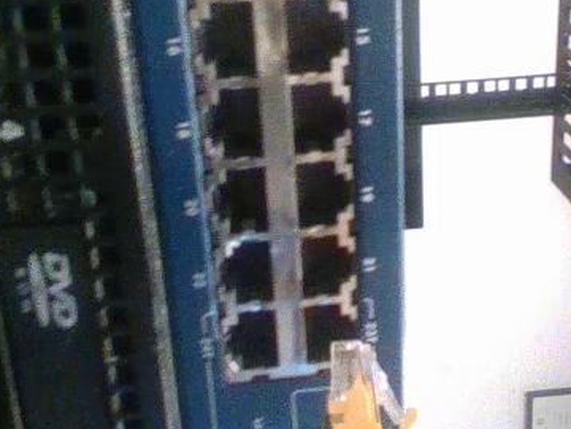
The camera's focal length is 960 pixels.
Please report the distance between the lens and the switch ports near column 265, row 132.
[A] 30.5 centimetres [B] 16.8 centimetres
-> B
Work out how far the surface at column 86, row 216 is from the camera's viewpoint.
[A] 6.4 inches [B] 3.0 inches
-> A
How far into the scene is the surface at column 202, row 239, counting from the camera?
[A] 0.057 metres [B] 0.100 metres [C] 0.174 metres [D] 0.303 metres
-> C
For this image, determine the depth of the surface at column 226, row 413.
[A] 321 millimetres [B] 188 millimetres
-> B
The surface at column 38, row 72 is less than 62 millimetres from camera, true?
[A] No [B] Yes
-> A
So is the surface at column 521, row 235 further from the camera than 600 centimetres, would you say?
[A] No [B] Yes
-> A
